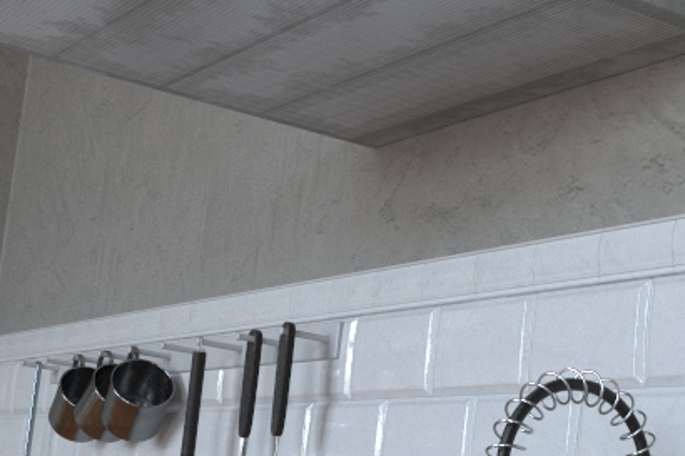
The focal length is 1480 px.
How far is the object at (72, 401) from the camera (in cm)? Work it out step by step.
Opposite edges: (75, 355), (71, 441)
Actual span ≈ 15.7 cm
Span in the image = √((75 − 71)² + (441 − 355)²) = 86 px
Depth = focal length × actual span ÷ span in the image = 1480 × 15.7 ÷ 86 = 270.2 cm
